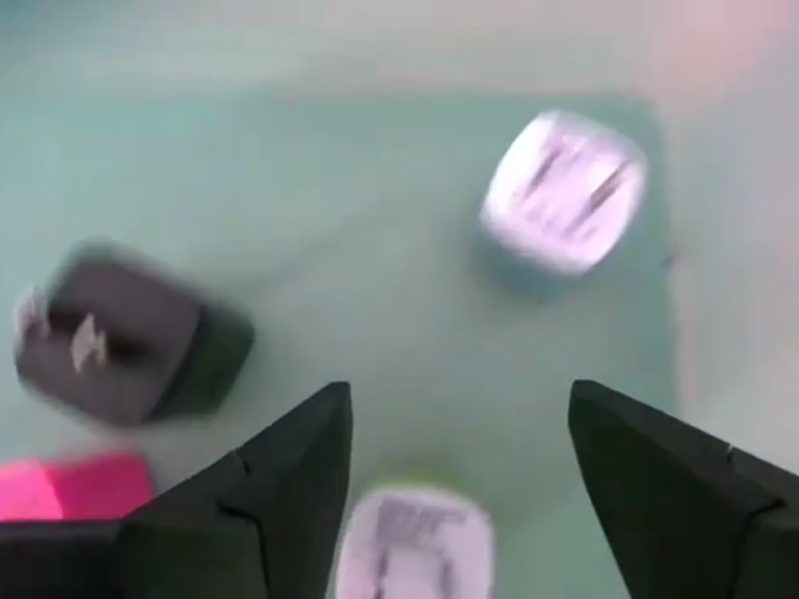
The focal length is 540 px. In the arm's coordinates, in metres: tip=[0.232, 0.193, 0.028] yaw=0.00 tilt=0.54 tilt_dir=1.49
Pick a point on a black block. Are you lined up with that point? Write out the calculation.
Black block: pixel (177, 340)
Spot straight below the gripper: (440, 402)
Offset right in the image ≈ -0.056 m
Offset up in the image ≈ 0.011 m
Image right, in the arm's axes = (cos(yaw), sin(yaw)) = (cos(0.00), sin(0.00)) = (1.000, 0.000)
Image up, in the arm's axes = (-sin(yaw), cos(yaw)) = (0.000, 1.000)
Move = offset right × image right + offset up × image up = -0.056 × (1.000, 0.000) + 0.011 × (0.000, 1.000) = (-0.056, 0.011) m
Target = tip + move = (0.232, 0.193) + (-0.056, 0.011) = (0.176, 0.204) m
Length of the move = √((-0.056)² + 0.011²) = 0.057 m
Lined up (within 0.02 m)? 0.057 ≥ 0.02, so no
